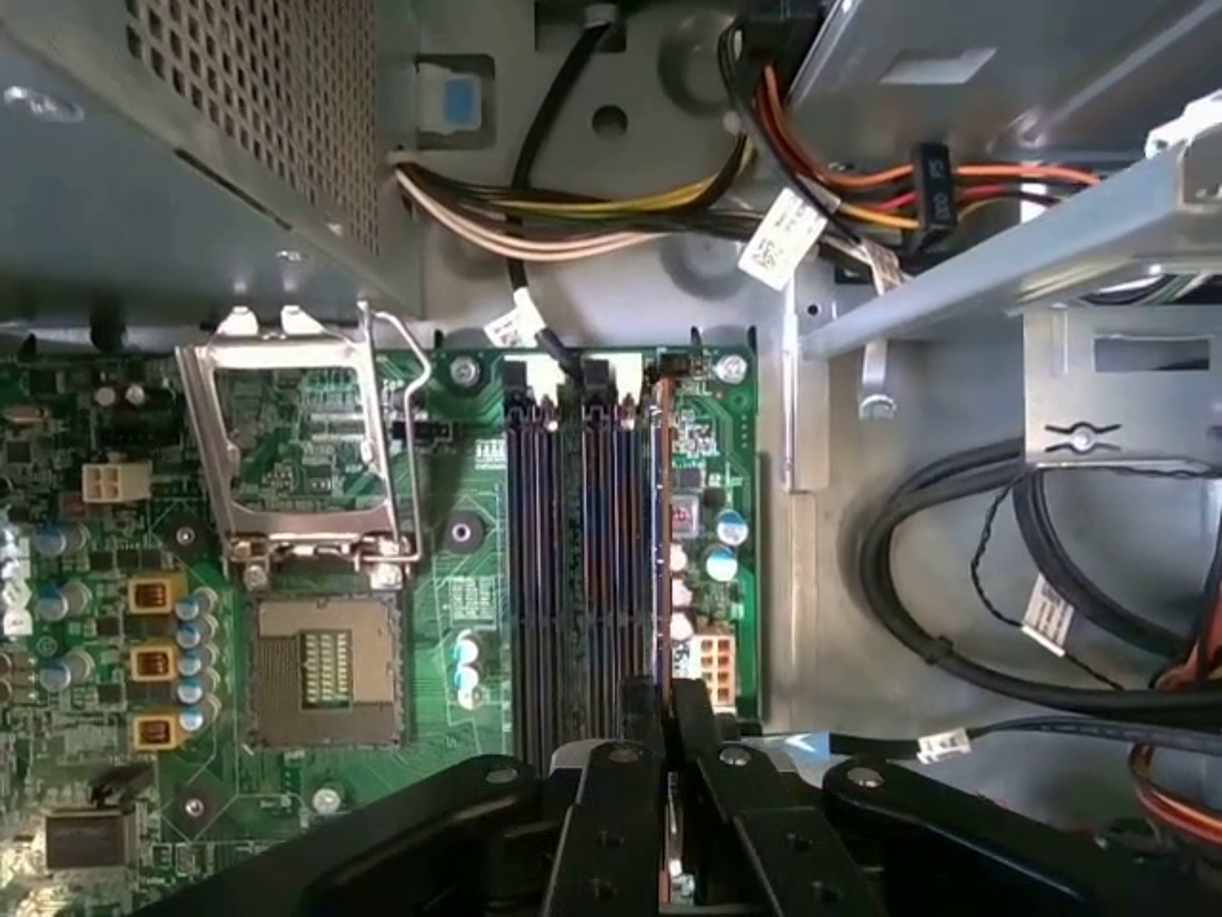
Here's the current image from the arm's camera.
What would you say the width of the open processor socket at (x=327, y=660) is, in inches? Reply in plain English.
Edge to edge, the open processor socket at (x=327, y=660) spans 1.6 in.

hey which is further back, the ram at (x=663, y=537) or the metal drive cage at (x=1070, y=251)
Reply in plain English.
Of the ram at (x=663, y=537) and the metal drive cage at (x=1070, y=251), the one sitting further away is the ram.

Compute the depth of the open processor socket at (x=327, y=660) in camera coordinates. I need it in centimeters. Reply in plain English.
The distance from the camera to the open processor socket at (x=327, y=660) is 20.5 cm.

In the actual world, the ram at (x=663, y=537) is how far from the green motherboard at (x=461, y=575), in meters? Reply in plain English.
Going straight from the ram at (x=663, y=537) to the green motherboard at (x=461, y=575) covers 0.056 m.

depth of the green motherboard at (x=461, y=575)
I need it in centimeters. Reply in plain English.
The camera is separated from the green motherboard at (x=461, y=575) by 20.6 cm.

